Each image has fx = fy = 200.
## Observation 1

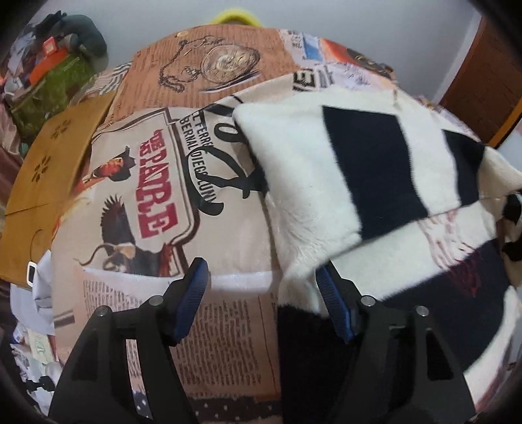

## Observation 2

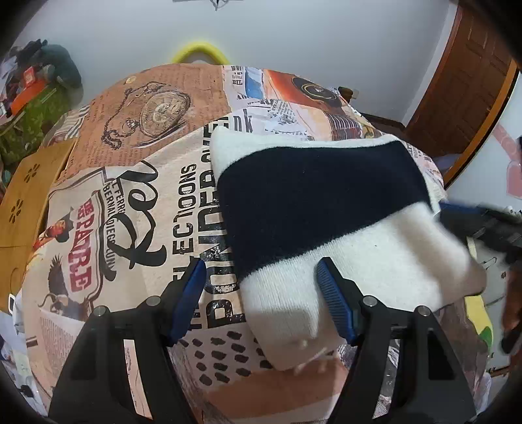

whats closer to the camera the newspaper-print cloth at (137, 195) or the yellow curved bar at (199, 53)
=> the newspaper-print cloth
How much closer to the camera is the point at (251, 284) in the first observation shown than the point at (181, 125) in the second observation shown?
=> 215 mm
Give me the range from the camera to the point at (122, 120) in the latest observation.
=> ~356 mm
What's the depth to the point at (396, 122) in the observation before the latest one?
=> ~184 mm
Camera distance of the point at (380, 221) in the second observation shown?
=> ~138 mm
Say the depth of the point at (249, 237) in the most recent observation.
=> ~147 mm
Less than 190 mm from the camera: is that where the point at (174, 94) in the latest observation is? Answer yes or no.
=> no
